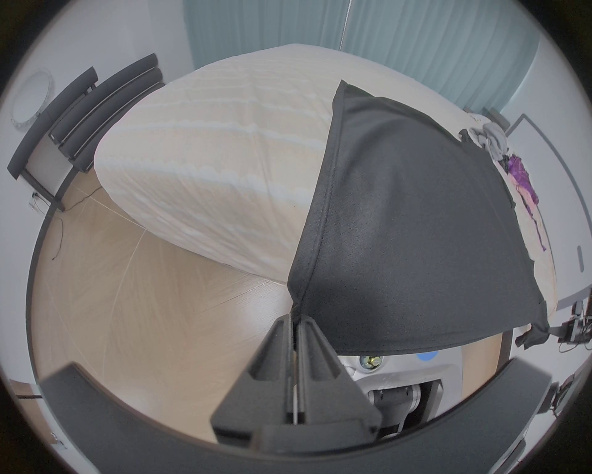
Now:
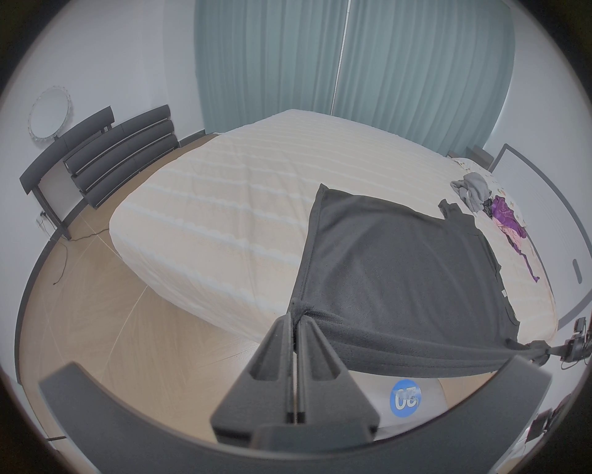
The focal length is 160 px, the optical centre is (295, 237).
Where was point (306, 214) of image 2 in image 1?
[325, 108]
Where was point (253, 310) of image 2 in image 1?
[265, 204]
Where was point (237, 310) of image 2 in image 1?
[241, 213]
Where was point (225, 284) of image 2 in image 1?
[226, 172]
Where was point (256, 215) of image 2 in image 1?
[265, 107]
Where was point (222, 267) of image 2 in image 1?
[223, 153]
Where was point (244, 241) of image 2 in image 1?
[252, 127]
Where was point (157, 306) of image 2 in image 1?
[155, 253]
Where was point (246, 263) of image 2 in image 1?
[255, 146]
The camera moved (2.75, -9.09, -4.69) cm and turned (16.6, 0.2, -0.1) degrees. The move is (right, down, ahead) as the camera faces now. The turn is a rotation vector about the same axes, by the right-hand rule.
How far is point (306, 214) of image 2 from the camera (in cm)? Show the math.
Match in image 1: (325, 108)
Lens distortion: too large to triangulate
Estimated depth ≈ 31.0 cm
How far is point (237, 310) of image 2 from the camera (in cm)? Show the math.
Match in image 1: (241, 213)
Lens distortion: too large to triangulate
Estimated depth ≈ 23.0 cm
